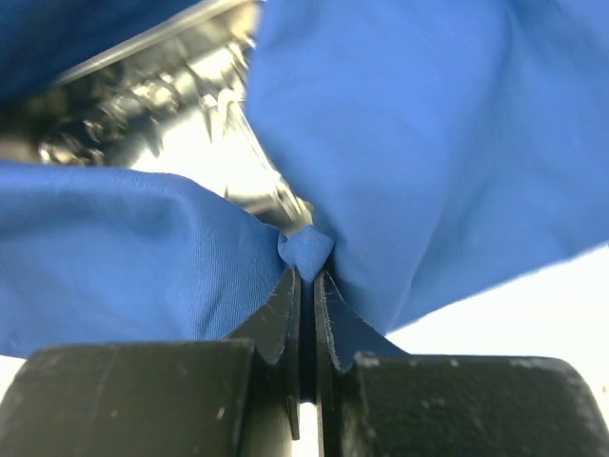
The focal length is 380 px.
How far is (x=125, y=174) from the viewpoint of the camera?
0.152m

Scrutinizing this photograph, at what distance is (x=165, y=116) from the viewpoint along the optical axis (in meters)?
0.281

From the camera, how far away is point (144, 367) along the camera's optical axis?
0.033 metres

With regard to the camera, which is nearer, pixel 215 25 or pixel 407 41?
pixel 407 41

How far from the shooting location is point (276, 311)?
99 mm

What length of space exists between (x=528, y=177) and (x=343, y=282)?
12.4cm

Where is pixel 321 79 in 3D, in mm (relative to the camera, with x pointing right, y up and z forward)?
(4, 75, 180)

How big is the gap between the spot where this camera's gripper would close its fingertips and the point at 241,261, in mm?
28

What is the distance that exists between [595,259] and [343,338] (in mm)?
252

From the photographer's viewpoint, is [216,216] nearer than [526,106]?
Yes

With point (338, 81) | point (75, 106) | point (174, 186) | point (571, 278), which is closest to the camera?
point (174, 186)

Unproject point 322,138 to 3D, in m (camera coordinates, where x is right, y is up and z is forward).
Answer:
(0.005, 0.044, 0.171)

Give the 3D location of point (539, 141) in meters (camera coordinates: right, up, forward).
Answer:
(0.122, 0.050, 0.198)

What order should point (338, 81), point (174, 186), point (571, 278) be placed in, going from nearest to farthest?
point (174, 186), point (338, 81), point (571, 278)

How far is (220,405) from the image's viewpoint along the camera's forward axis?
0.104 feet

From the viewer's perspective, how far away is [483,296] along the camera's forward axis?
0.869 ft

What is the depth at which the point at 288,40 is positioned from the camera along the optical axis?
0.590 ft

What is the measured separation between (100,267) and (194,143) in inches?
4.89

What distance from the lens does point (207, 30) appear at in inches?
10.21

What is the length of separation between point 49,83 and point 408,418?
0.319 meters

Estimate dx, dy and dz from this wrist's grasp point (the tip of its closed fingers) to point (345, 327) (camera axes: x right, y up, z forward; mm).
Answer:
(9, -4, -61)

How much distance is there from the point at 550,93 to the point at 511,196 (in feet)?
0.196

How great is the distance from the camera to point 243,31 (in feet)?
0.863

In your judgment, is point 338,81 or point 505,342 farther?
point 505,342

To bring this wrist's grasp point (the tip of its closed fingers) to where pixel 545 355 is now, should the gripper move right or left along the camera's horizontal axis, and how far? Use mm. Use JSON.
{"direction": "right", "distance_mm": 22}

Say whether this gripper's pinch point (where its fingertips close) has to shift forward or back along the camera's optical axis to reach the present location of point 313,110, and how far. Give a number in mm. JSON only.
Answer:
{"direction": "forward", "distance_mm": 25}

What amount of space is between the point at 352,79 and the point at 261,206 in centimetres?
12.3
